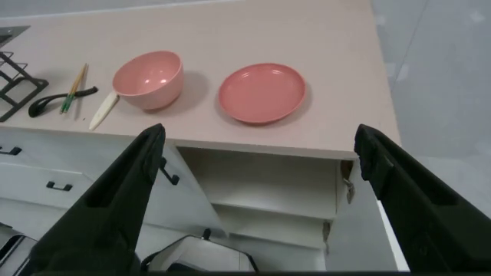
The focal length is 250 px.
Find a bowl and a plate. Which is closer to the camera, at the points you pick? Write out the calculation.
Bowl: at (149, 77), depth ≈ 55.5 cm
Plate: at (261, 93), depth ≈ 49.9 cm
Depths: 49.9 < 55.5
Closer to the camera: plate
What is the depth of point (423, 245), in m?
0.076
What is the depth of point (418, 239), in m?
0.079
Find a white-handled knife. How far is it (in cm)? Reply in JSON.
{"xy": [110, 102], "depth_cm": 56.2}
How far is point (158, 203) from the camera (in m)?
0.853
